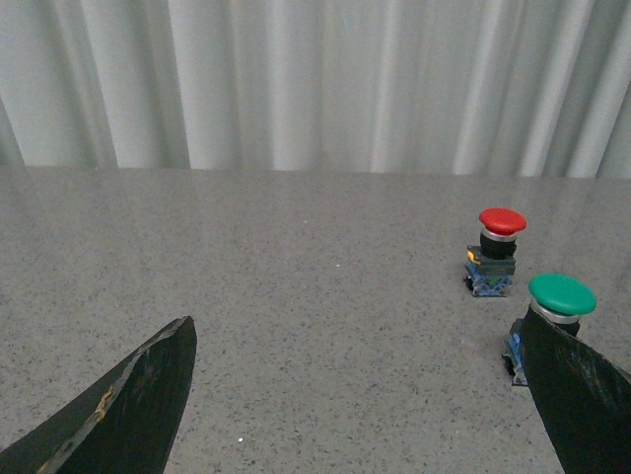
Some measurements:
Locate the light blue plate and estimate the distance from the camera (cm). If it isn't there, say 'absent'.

absent

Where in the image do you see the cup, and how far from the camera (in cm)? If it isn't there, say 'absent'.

absent

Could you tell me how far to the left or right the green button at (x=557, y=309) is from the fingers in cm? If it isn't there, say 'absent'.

right 13.9

